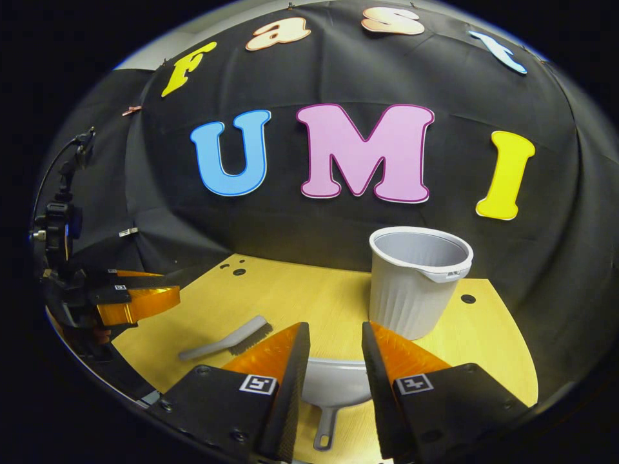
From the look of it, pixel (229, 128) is 21 inches from the camera.
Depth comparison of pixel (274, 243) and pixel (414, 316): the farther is pixel (274, 243).
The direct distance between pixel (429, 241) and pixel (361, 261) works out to 10 inches.
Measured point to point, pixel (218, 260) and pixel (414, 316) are 31 inches apart.
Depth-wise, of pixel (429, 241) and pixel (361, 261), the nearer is pixel (429, 241).
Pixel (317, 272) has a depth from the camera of 28 inches.
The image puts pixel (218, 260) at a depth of 33 inches.
